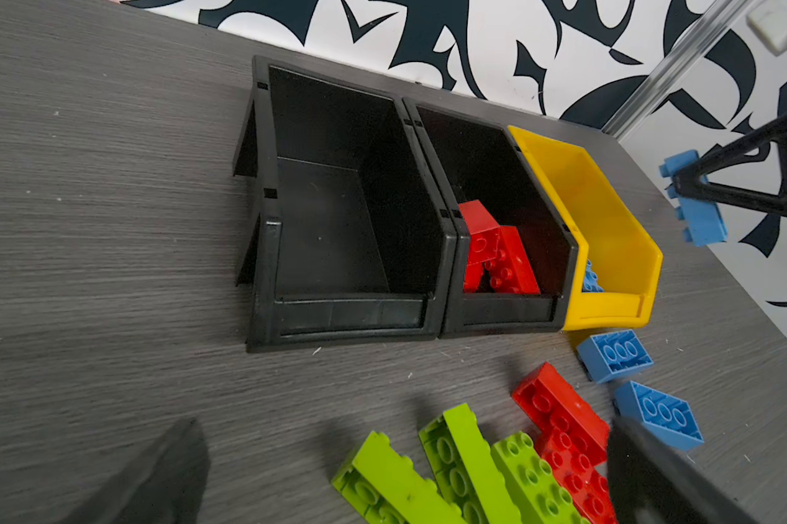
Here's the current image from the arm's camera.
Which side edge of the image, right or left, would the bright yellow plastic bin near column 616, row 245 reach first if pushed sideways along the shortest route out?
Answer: right
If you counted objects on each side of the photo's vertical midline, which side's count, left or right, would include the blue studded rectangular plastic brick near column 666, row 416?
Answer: right
